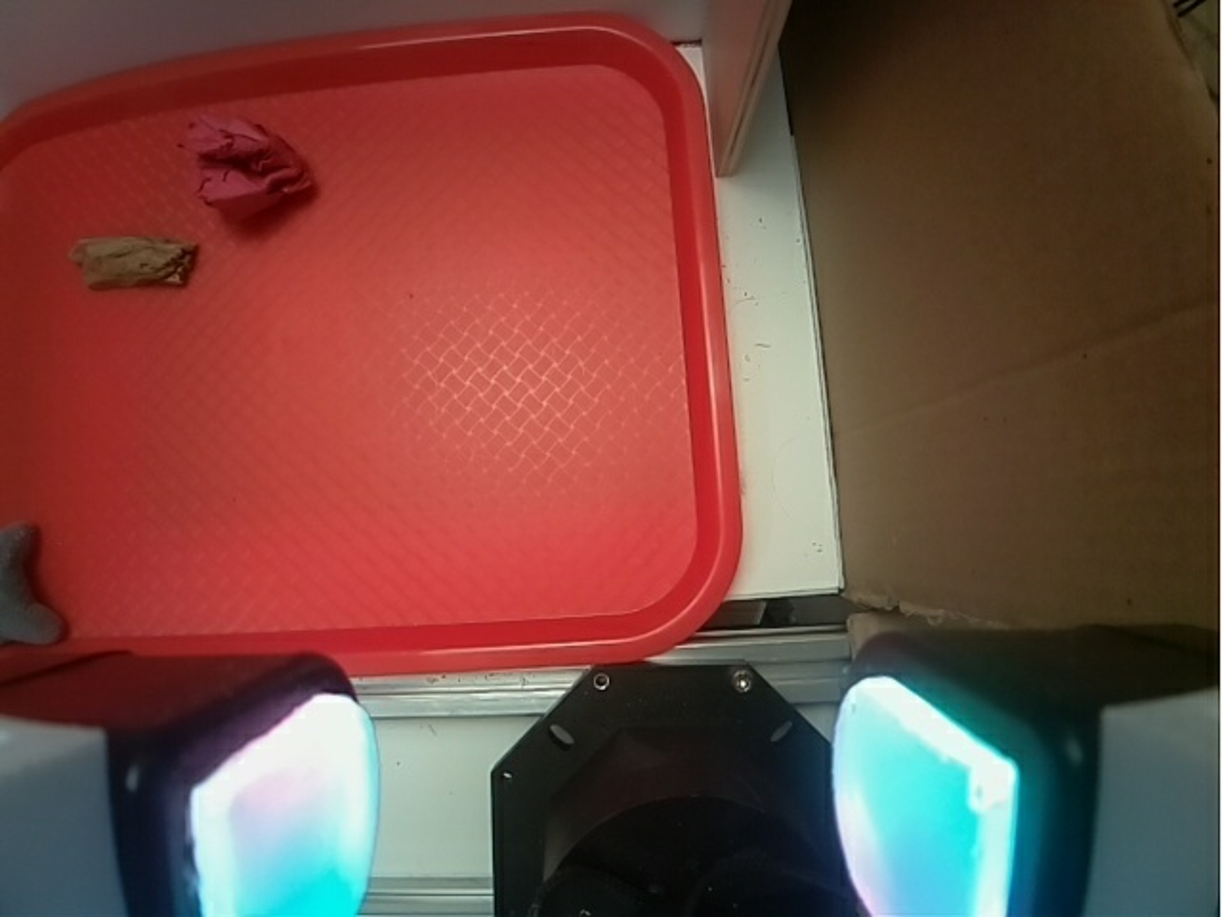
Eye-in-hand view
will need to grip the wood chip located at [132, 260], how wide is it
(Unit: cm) I'd say 2.8 centimeters.
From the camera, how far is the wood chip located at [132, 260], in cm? That's 33.1 centimeters.
